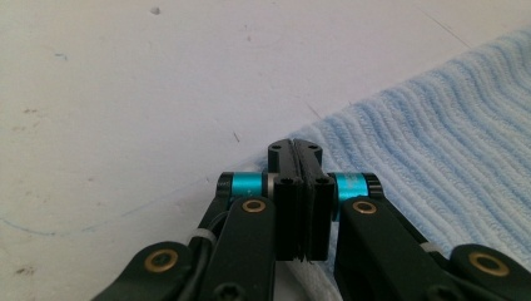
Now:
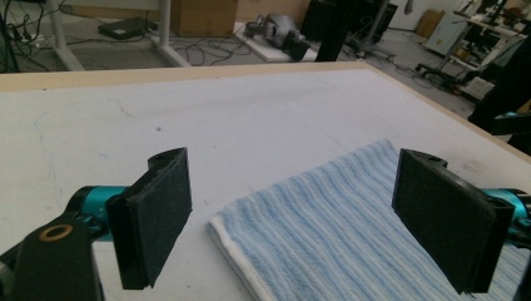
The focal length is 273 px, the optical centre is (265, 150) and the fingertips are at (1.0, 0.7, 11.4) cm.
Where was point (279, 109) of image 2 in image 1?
out of view
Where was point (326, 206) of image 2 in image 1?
[452, 144]
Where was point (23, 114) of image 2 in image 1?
out of view
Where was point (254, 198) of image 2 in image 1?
[323, 132]
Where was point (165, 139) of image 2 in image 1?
[168, 27]
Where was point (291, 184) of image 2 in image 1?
[388, 105]
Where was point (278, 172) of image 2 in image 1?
[359, 81]
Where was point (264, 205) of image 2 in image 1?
[340, 145]
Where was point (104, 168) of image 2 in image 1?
[65, 76]
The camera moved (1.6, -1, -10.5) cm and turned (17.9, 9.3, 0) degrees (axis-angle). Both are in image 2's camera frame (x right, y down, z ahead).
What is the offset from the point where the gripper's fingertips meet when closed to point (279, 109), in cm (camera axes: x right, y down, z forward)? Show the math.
In image 1: out of view, so can't triangulate
Depth ≈ 36.7 cm
Right of the camera = (x - centre x) · depth / focal length = (279 - 265) · 36.7 / 273 = 1.9 cm
Down from the camera = (y - centre y) · depth / focal length = (109 - 150) · 36.7 / 273 = -5.5 cm
From the fingertips = (right, down, depth) - fingertips = (1.9, -5.5, 36.7) - (1.0, 0.7, 11.4) = (0.9, -6.2, 25.3) cm
Would the fingertips close on that exact spot? no
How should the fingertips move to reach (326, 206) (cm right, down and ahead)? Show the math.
In image 1: (452, 144)
Lens distortion: small
With the camera's turn undone = (452, 144) rotated by (-17.9, -9.3, 0) degrees = (399, 228)
Disparity in x = 399 - 326 = 73 px
Pixels from centre = 399 - 265 = 134 px
Depth = (focal length · move right - pixels from centre · move ahead) / disparity = (273 · 1.6 - 134 · (-10.5)) / 73 = (436.8 - (-1407)) / 73 = 1843.8 / 73 = 25.3 cm
Right of the camera = (x - centre x) · depth / focal length = (326 - 265) · 25.3 / 273 = 5.7 cm
Down from the camera = (y - centre y) · depth / focal length = (206 - 150) · 25.3 / 273 = 5.2 cm
From the fingertips = (right, down, depth) - fingertips = (5.7, 5.2, 25.3) - (1.0, 0.7, 11.4) = (4.7, 4.5, 13.9) cm
Would the fingertips close on that exact spot? no
